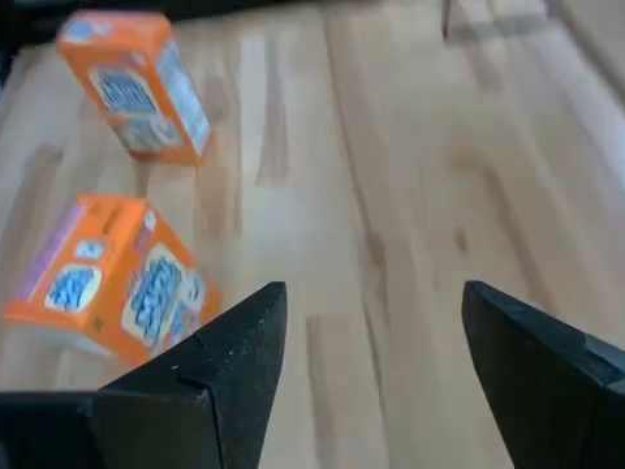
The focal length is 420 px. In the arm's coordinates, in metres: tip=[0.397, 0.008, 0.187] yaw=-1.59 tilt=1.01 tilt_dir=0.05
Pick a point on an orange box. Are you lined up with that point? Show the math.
Orange box: at (117, 46)
Where the gripper would land if lowered vertically: (394, 447)
Gap right in the picture ≈ -0.181 m
Gap up in the picture ≈ 0.236 m
Picture right, in the arm's axes = (cos(yaw), sin(yaw)) = (cos(-1.59), sin(-1.59)) = (-0.019, -1.000)
Picture up, in the arm's axes = (-sin(yaw), cos(yaw)) = (1.000, -0.019)
Move = gap right · picture right + gap up · picture up = -0.181 · (-0.019, -1.000) + 0.236 · (1.000, -0.019) = (0.239, 0.177) m
Goal = tip + move = (0.397, 0.008) + (0.239, 0.177) = (0.636, 0.185) m
Length of the move = √(0.239² + 0.177²) = 0.297 m
Lined up (within 0.02 m)? 0.297 ≥ 0.02, so no
